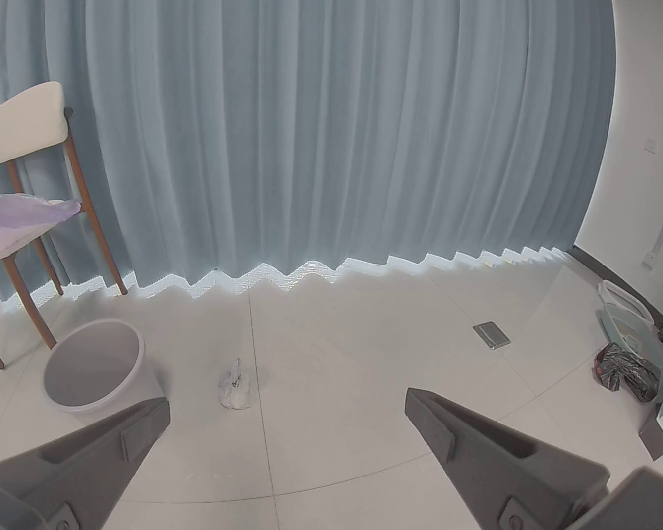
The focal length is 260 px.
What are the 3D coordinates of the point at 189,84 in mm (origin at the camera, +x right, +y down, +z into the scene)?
(-416, -562, 620)

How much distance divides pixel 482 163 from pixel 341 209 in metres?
0.68

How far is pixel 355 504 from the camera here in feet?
1.29

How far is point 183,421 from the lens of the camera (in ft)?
1.59

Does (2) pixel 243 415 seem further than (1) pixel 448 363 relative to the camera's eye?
No

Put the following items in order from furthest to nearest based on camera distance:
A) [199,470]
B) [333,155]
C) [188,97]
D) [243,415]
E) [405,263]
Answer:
[405,263] → [333,155] → [188,97] → [243,415] → [199,470]

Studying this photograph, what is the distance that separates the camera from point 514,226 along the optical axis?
4.127ft

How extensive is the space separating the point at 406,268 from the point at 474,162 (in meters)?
0.55

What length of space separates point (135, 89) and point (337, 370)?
1052mm

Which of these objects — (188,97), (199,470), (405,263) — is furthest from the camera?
(405,263)

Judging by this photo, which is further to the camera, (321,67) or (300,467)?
(321,67)

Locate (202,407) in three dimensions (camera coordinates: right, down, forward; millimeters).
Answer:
(-307, 350, 527)

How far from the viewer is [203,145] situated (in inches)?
28.44

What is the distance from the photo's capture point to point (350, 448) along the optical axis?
1.644ft

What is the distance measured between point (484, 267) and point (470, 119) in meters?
0.73

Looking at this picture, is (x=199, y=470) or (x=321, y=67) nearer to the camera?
(x=199, y=470)

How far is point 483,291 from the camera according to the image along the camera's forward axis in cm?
108.3

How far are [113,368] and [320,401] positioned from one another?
522 millimetres

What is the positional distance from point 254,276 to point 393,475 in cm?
83.5

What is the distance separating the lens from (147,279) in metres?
0.84

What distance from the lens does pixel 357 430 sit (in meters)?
0.54

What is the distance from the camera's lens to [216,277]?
0.99m

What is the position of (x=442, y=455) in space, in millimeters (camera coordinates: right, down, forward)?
(41, 65, 74)
